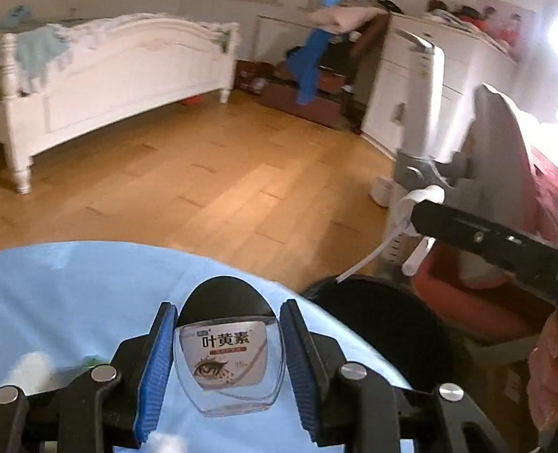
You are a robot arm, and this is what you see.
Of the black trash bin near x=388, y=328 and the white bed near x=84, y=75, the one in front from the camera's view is the black trash bin.
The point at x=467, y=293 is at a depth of 2 ft.
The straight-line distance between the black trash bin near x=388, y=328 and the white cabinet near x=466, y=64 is 6 ft.
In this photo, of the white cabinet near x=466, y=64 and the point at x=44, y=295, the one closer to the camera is the point at x=44, y=295.
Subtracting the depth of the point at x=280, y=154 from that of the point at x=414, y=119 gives -4 ft.
